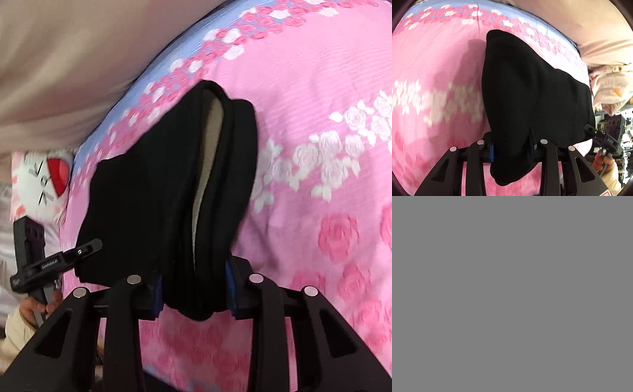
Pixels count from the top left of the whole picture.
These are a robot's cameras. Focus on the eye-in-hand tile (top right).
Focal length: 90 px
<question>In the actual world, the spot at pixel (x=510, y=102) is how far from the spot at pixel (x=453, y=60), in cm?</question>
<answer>13.4 cm</answer>
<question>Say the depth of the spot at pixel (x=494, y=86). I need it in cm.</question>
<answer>11.5 cm</answer>
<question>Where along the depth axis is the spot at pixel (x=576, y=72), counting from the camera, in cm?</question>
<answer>38.4 cm</answer>
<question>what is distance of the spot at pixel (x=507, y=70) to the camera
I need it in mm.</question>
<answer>128 mm</answer>
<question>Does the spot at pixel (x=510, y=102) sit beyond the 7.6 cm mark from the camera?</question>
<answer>yes</answer>
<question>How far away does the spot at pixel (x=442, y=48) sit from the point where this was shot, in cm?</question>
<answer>12.4 cm</answer>
